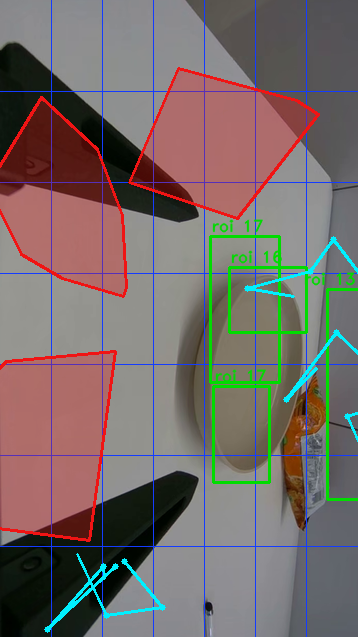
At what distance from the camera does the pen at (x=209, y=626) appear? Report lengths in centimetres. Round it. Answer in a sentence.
That's 36 cm.
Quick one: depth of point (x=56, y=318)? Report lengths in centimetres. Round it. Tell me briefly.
21 cm or so.
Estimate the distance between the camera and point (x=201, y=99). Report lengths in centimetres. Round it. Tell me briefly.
Roughly 30 cm from the viewpoint.
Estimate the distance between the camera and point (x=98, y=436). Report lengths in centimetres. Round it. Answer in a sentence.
Its depth is about 24 cm.
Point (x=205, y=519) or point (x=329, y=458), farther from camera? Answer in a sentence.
Point (x=329, y=458) is deeper.
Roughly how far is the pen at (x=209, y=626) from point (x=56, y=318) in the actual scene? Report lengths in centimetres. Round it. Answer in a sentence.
I get 39 cm.
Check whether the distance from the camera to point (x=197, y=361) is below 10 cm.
No
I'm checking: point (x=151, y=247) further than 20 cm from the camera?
Yes
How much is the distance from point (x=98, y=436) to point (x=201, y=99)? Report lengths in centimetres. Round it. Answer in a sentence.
The distance is about 30 cm.
